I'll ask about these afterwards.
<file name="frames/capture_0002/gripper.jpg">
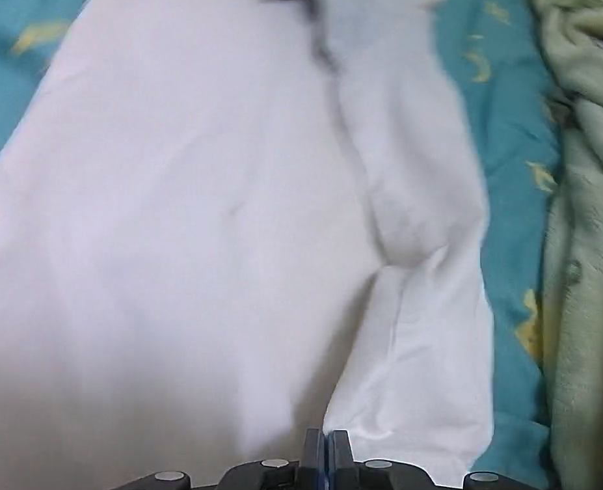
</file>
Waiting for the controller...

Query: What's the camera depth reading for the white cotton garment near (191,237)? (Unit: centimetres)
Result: Roughly 19.8cm
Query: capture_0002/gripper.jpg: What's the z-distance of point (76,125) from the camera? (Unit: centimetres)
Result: Roughly 18.1cm
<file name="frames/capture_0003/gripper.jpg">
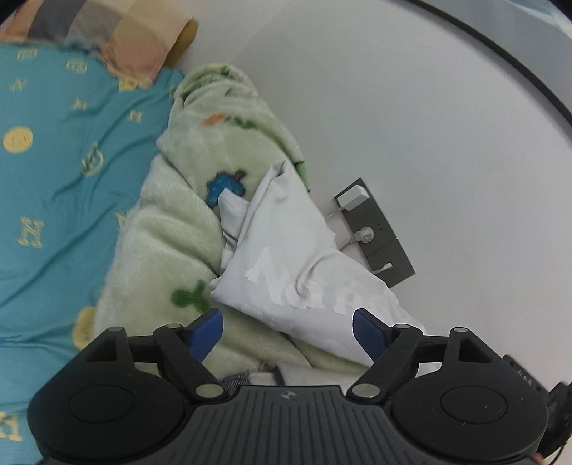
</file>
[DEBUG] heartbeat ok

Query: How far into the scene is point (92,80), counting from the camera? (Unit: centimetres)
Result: Roughly 49.1cm
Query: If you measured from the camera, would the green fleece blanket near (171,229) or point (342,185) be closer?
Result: The green fleece blanket near (171,229)
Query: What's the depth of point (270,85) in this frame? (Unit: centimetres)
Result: Roughly 78.6cm
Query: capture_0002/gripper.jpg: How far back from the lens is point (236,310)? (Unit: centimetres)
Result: Roughly 19.9cm
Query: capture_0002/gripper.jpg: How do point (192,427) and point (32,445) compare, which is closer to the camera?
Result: Point (32,445)
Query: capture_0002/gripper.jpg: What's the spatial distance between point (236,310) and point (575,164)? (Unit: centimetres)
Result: Roughly 46.5cm
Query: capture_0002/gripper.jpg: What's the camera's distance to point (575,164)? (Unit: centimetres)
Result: Roughly 49.2cm
